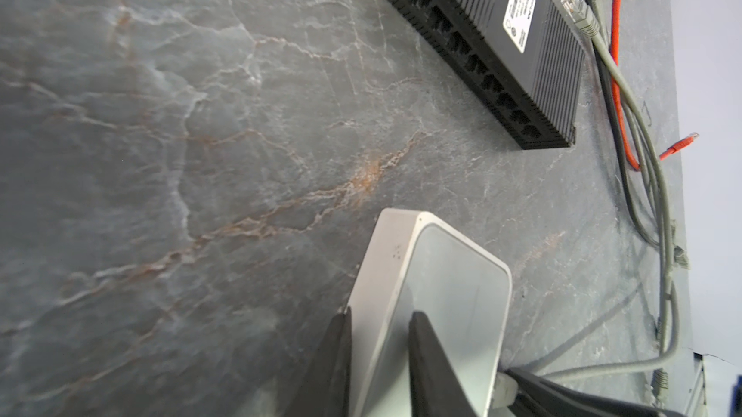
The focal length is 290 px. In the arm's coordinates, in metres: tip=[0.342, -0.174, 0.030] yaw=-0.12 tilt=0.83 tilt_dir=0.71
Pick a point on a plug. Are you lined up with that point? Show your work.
Plug: pixel (504, 389)
Going straight down, the gripper lands at: (372, 334)
Gap right in the picture ≈ 0.083 m
Gap up in the picture ≈ -0.046 m
Picture right, in the arm's axes = (cos(yaw), sin(yaw)) = (cos(-0.12), sin(-0.12)) = (0.993, -0.120)
Picture up, in the arm's axes = (-sin(yaw), cos(yaw)) = (0.120, 0.993)
Move = gap right × picture right + gap up × picture up = 0.083 × (0.993, -0.120) + (-0.046) × (0.120, 0.993) = (0.077, -0.056) m
New position = tip + move = (0.342, -0.174) + (0.077, -0.056) = (0.419, -0.230) m
Distance to move = √(0.077² + (-0.056)²) = 0.095 m
Lined up (within 0.02 m)? 0.095 ≥ 0.02, so no
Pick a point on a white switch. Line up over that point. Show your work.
White switch: pixel (449, 283)
Going straight down, the gripper lands at: (372, 334)
Gap right in the picture ≈ 0.029 m
Gap up in the picture ≈ 0.013 m
Picture right, in the arm's axes = (cos(yaw), sin(yaw)) = (cos(-0.12), sin(-0.12)) = (0.993, -0.120)
Picture up, in the arm's axes = (-sin(yaw), cos(yaw)) = (0.120, 0.993)
Move = gap right × picture right + gap up × picture up = 0.029 × (0.993, -0.120) + 0.013 × (0.120, 0.993) = (0.030, 0.009) m
New position = tip + move = (0.342, -0.174) + (0.030, 0.009) = (0.372, -0.165) m
Distance to move = √(0.030² + 0.009²) = 0.031 m
Lined up before moving (within 0.02 m)? 0.031 ≥ 0.02, so no
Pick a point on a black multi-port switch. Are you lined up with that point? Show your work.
Black multi-port switch: pixel (493, 24)
Going straight down, the gripper lands at: (372, 334)
Gap right in the picture ≈ 0.058 m
Gap up in the picture ≈ 0.114 m
Picture right, in the arm's axes = (cos(yaw), sin(yaw)) = (cos(-0.12), sin(-0.12)) = (0.993, -0.120)
Picture up, in the arm's axes = (-sin(yaw), cos(yaw)) = (0.120, 0.993)
Move = gap right × picture right + gap up × picture up = 0.058 × (0.993, -0.120) + 0.114 × (0.120, 0.993) = (0.071, 0.106) m
New position = tip + move = (0.342, -0.174) + (0.071, 0.106) = (0.413, -0.068) m
Distance to move = √(0.071² + 0.106²) = 0.128 m
Lined up (within 0.02 m)? 0.128 ≥ 0.02, so no
